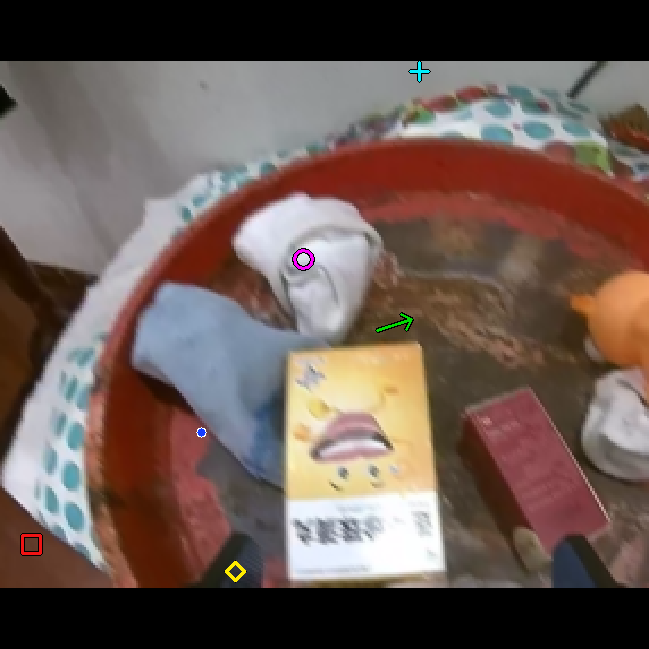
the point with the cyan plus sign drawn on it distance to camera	16.6 inches
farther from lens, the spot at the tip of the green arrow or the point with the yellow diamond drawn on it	The spot at the tip of the green arrow
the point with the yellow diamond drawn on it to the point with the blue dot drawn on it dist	4.7 inches
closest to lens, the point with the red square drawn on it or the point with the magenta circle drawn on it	The point with the magenta circle drawn on it
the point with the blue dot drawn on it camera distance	8.0 inches
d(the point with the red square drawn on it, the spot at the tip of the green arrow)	42.7 inches
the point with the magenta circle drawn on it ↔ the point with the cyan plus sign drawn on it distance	13.4 inches
